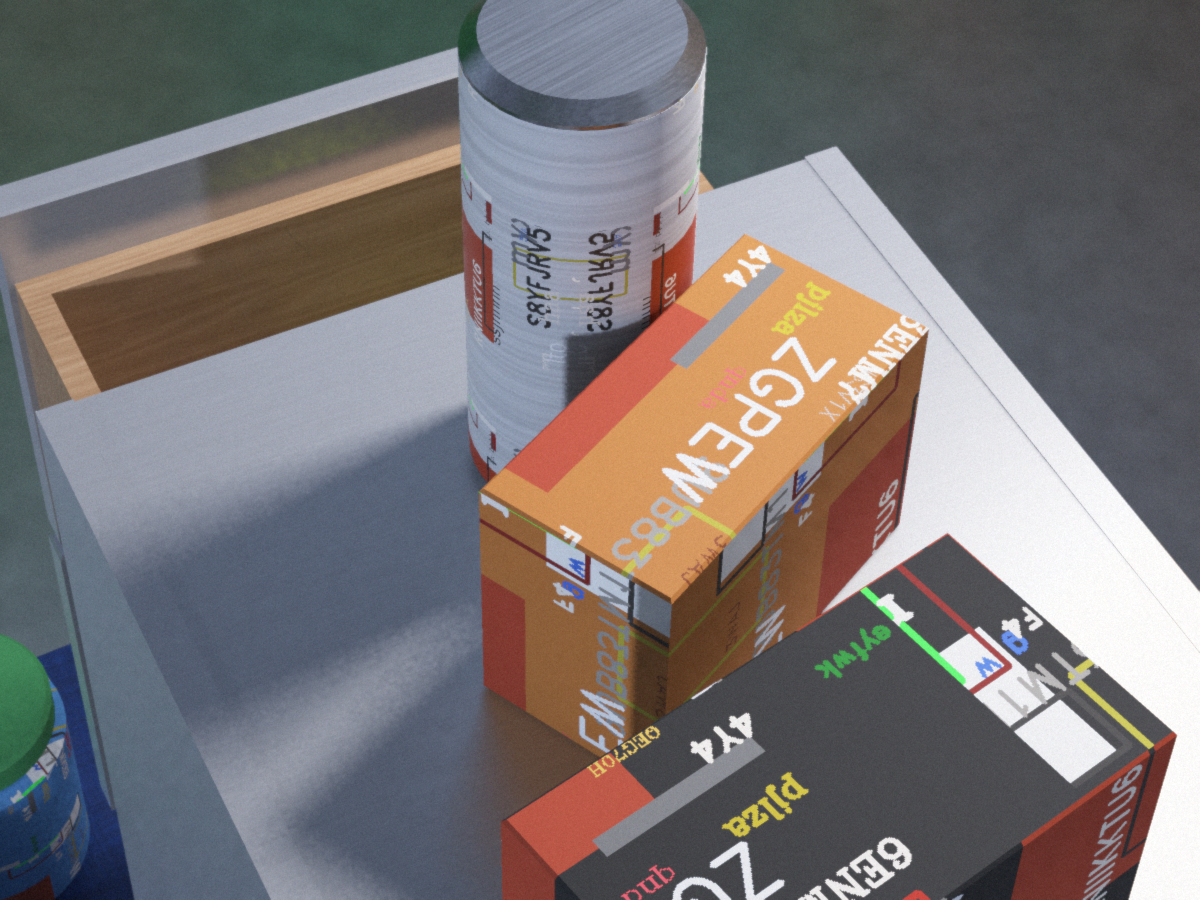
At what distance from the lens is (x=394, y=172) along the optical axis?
0.81 m

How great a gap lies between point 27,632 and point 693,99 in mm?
1898

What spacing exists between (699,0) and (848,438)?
2426 mm

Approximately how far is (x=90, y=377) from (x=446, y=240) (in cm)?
13.0

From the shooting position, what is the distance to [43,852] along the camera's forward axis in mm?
1111

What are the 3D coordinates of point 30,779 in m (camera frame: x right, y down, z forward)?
(-0.225, 0.130, 1.081)

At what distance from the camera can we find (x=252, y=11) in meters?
2.96

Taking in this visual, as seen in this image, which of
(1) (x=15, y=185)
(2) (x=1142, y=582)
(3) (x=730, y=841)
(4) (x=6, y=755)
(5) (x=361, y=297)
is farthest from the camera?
(4) (x=6, y=755)

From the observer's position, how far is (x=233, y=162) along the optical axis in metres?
0.78

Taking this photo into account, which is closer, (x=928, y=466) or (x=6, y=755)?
(x=928, y=466)

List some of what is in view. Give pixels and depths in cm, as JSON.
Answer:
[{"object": "box", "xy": [697, 496], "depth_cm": 58.0}]

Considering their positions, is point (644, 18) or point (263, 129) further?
point (263, 129)

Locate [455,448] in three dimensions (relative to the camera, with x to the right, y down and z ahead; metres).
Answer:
(-0.036, 0.000, 0.681)

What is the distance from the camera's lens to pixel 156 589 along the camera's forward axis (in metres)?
0.65

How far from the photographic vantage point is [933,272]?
0.72 m

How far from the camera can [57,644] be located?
93.79 inches

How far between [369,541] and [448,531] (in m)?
0.02

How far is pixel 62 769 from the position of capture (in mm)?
1100
